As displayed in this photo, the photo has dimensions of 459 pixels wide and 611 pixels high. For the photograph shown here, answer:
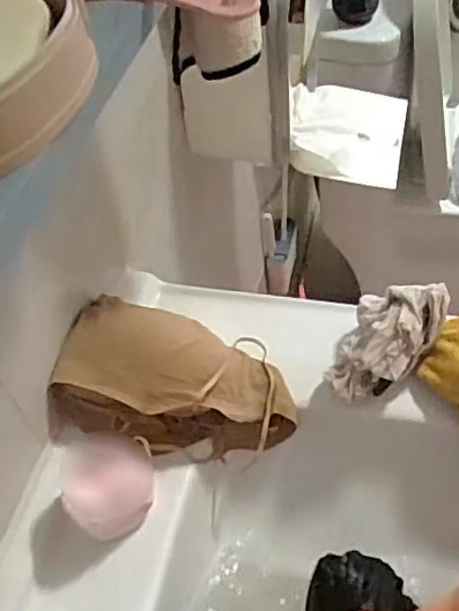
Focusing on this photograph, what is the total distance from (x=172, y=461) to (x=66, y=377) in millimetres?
111

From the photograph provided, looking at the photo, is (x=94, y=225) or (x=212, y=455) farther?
(x=94, y=225)

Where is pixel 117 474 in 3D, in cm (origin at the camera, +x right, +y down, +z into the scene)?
(-8.4, 12.8, 52.0)

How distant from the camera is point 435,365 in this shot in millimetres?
574

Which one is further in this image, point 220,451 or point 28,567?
point 220,451

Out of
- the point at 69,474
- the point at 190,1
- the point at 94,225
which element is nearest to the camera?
the point at 190,1

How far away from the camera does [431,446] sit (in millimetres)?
579

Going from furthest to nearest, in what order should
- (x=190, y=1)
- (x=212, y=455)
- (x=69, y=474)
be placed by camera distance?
(x=212, y=455) > (x=69, y=474) > (x=190, y=1)

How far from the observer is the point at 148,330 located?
1.915ft

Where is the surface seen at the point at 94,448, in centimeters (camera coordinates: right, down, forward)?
(-10.1, 10.9, 52.2)

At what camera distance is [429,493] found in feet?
1.915

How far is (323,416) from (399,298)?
0.404 feet

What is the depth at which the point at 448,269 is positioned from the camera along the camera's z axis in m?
1.376

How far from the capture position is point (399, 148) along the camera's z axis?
33.10 inches

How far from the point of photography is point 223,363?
1.919 ft

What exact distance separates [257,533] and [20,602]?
0.205 metres

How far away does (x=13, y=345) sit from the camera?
53.8cm

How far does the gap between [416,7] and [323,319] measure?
96.0cm

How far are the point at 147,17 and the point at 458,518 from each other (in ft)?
1.511

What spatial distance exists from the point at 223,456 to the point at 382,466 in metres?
0.140

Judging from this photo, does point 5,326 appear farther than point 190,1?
Yes

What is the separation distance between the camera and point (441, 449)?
1.896 ft

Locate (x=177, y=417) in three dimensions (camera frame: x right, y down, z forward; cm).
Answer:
(-4.3, 9.4, 57.2)
